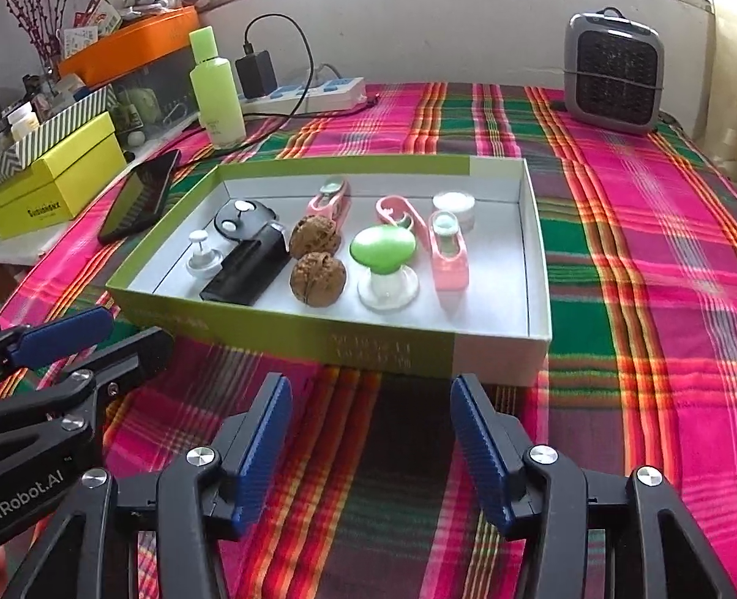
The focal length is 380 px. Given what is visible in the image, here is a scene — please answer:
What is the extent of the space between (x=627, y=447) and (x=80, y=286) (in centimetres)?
39.7

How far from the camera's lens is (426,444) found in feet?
0.476

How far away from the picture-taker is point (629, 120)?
30.8cm

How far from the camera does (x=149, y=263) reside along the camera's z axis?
22.7 cm

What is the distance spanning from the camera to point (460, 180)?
0.243 m

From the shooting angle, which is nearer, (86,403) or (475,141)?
(86,403)

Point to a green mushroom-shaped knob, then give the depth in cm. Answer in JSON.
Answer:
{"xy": [384, 248], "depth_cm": 18.1}

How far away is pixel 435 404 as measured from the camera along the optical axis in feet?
0.515

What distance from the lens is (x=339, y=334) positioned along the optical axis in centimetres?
15.5

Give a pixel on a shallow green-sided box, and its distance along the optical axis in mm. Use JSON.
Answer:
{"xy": [389, 349], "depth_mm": 154}

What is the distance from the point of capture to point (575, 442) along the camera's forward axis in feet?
0.434

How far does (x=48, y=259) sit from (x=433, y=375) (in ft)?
1.404

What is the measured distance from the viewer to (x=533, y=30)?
0.447 m

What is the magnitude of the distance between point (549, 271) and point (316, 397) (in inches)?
5.73

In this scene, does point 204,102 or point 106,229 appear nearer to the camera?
point 106,229

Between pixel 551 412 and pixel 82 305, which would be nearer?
pixel 551 412

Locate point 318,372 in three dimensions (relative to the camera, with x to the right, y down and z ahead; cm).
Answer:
(-2.4, 3.5, 17.7)

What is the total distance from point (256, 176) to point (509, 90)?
0.380 meters

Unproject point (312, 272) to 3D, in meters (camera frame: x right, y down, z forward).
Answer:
(-0.028, -0.014, 0.190)
